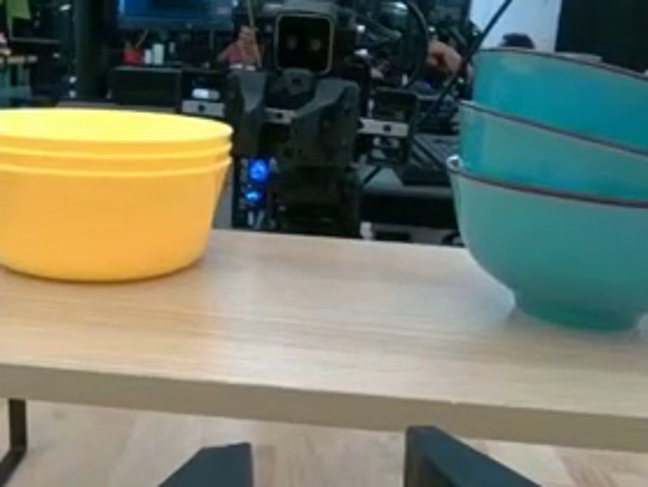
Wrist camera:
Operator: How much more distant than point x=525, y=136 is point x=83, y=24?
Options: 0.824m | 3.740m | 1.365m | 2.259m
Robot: 0.824m
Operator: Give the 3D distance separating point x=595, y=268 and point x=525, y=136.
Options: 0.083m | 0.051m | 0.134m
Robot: 0.051m
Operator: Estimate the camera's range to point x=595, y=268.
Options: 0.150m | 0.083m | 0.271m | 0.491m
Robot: 0.271m
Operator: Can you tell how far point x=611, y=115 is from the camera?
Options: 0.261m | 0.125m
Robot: 0.261m
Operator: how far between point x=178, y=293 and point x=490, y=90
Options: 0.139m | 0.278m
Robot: 0.139m
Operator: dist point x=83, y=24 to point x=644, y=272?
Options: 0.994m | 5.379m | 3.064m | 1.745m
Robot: 0.994m
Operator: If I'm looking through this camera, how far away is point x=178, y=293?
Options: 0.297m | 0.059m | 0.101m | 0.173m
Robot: 0.297m
